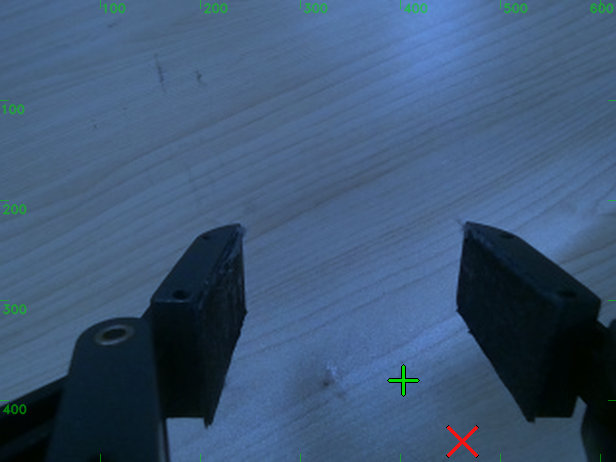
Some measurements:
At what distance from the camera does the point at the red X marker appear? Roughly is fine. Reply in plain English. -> 12 cm, roughly.
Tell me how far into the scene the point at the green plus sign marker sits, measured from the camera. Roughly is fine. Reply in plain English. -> I'd estimate 14 cm.
